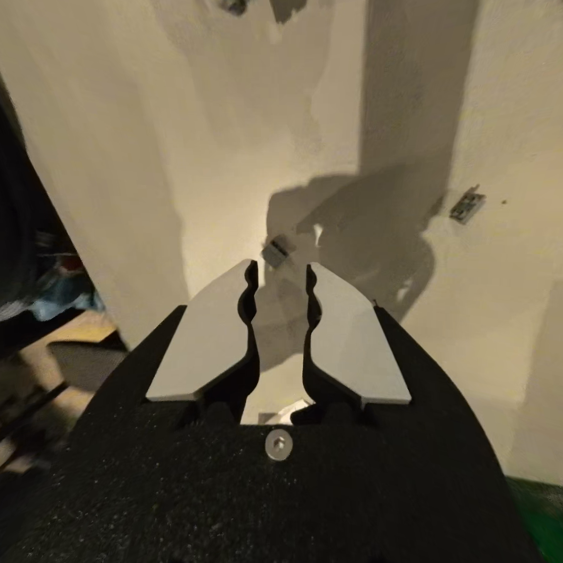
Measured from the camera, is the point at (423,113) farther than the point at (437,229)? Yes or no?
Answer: no
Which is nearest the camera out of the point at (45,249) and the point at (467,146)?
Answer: the point at (467,146)
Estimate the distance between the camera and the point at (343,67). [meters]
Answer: 0.127 metres
